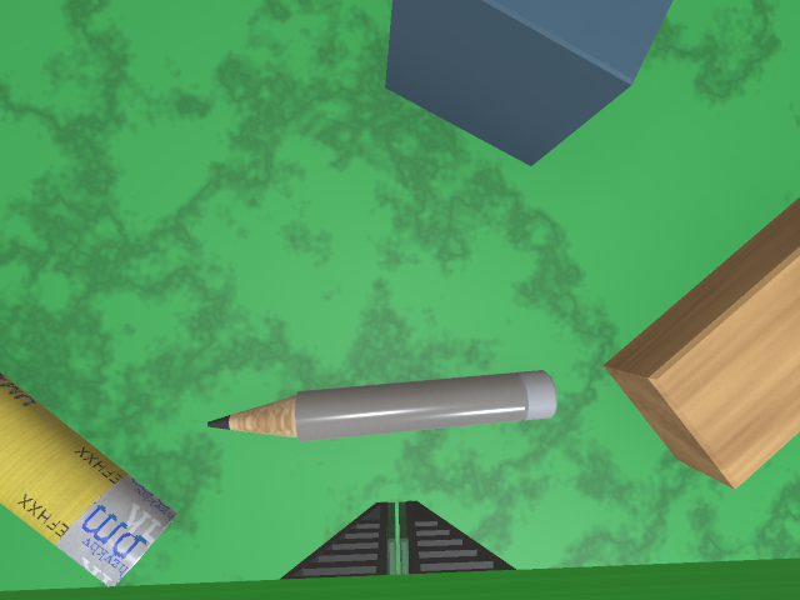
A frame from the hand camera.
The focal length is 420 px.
Is the battery at pixel (x=73, y=490) less than 12 cm away from the gripper tips or not? -> Yes
Is the block at pixel (x=725, y=360) on the left or right of the gripper as seen in the photo? -> Right
up or down in the cam view to aim at the block at pixel (x=725, y=360) -> Up
